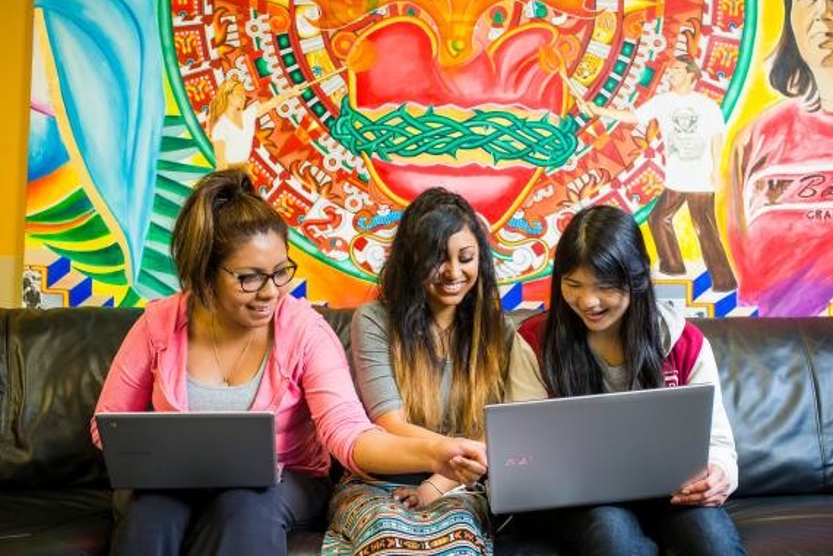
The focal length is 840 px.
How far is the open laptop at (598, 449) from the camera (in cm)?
138.3
